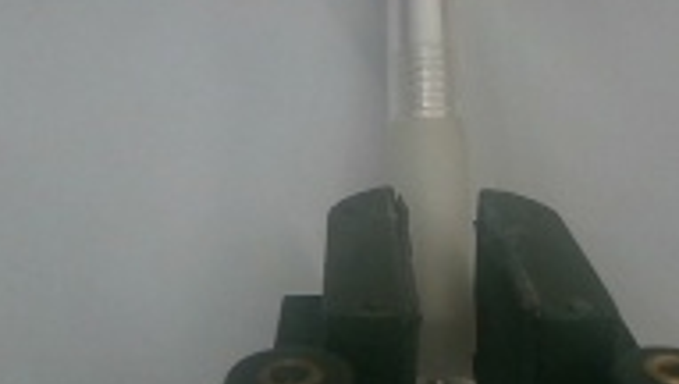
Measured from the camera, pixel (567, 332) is 8 centimetres away.
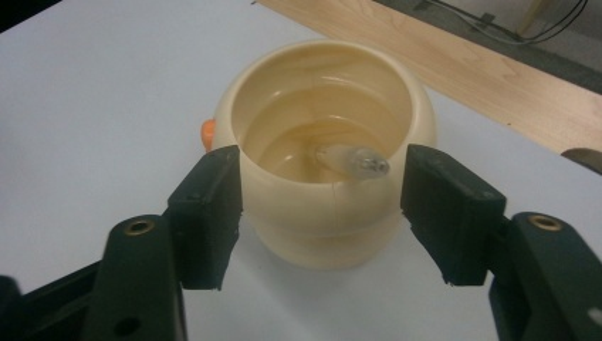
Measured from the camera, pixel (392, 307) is 18 centimetres away.
